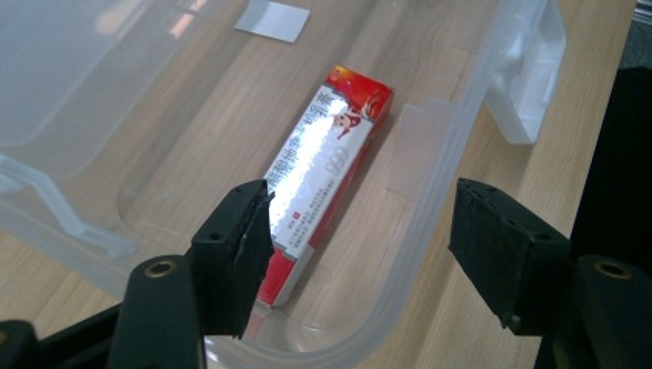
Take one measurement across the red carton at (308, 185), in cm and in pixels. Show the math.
Actual size ≈ 4.1 cm
Opposite edges: (271, 166), (337, 200)
Apparent size = √((337 - 271)² + (200 - 166)²) = 74 px
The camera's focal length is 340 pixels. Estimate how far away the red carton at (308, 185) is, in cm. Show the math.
Distance = focal length × actual size / apparent size = 340 × 4.1 / 74 = 18.8 cm
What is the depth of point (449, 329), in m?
0.179
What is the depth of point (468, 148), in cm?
21.5
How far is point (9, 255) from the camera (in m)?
0.211
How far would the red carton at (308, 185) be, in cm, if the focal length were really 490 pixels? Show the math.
Distance = focal length × actual size / apparent size = 490 × 4.1 / 74 = 27.1 cm
